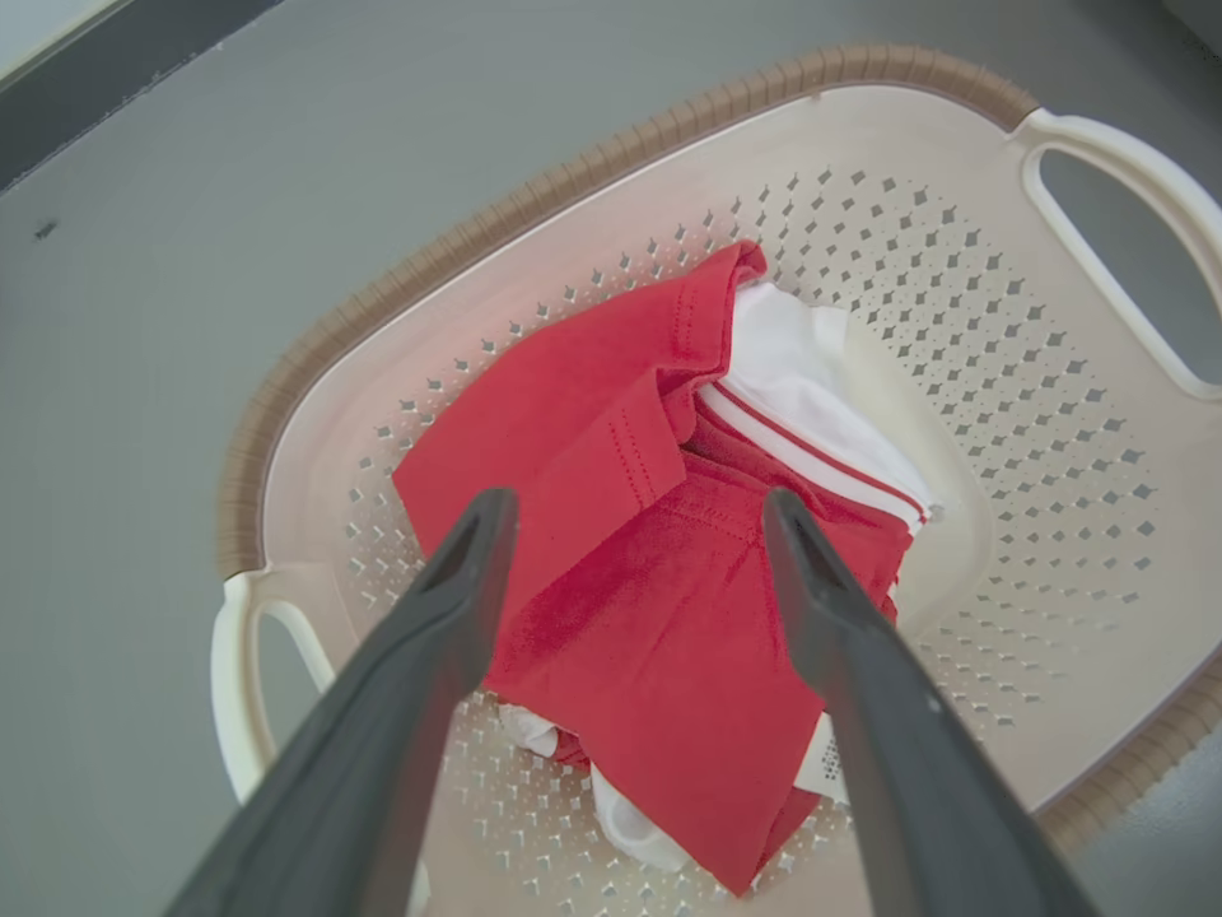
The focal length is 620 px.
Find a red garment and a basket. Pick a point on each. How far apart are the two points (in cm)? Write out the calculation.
Red garment: at (639, 645), depth ≈ 21.1 cm
Basket: at (1109, 564), depth ≈ 21.9 cm
Difference across the image ≈ 17.4 cm
Depth difference = 21.9 - 21.1 = 0.8 cm
Distance = √(difference across the image² + depth difference²) = √(17.4² + 0.8²) = 17.4 cm
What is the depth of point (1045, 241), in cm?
20.6
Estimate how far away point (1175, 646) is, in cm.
17.4
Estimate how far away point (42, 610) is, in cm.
31.3
